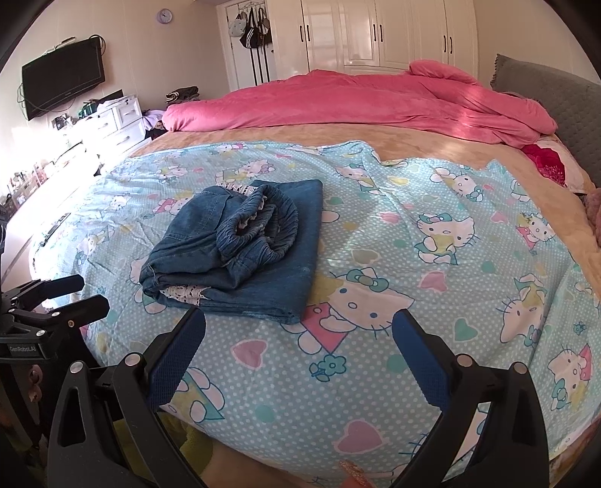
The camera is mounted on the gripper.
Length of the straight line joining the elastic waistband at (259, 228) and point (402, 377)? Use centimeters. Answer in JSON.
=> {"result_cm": 18.9}
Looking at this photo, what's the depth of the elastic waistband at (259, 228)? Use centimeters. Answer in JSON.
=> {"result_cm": 23.1}
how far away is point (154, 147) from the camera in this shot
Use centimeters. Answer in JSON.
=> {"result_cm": 77.1}
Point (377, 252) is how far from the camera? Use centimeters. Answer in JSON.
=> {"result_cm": 25.6}
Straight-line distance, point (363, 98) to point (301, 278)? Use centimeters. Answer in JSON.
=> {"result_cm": 72.4}
